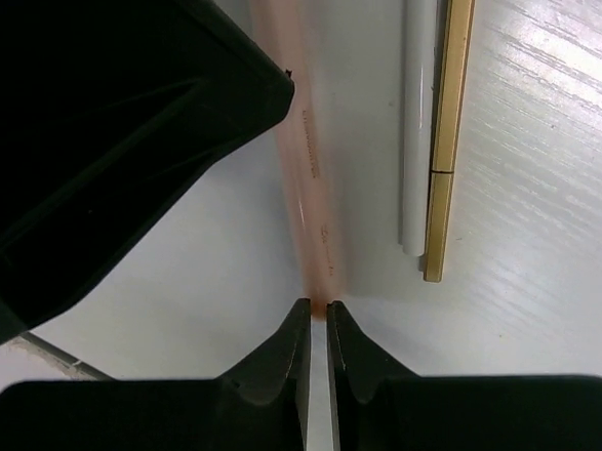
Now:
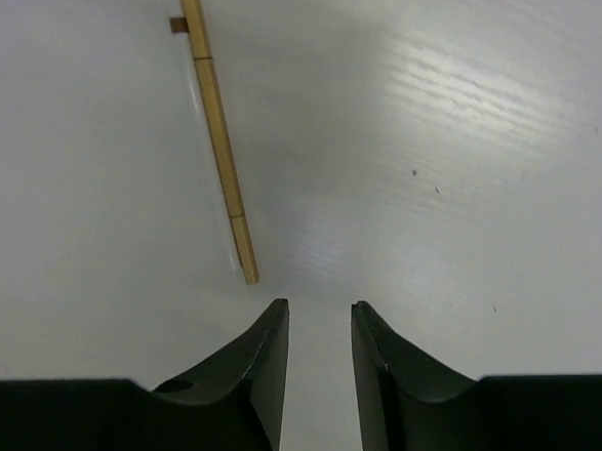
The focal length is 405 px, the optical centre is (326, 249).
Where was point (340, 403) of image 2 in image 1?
out of view
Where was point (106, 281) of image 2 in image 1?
[209, 236]
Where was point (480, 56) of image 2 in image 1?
out of view
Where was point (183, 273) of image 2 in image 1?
[324, 244]
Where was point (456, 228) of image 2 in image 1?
out of view
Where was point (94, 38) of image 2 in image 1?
out of view
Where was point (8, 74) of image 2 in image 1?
out of view
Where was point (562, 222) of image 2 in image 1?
out of view
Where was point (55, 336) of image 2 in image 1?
[131, 294]
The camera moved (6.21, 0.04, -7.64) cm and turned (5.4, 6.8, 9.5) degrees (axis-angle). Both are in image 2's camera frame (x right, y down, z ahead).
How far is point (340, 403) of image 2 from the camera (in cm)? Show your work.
In image 1: out of view, so can't triangulate
Estimated depth ≈ 25.5 cm
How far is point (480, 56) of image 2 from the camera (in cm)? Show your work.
In image 1: out of view, so can't triangulate
Estimated depth ≈ 17.1 cm
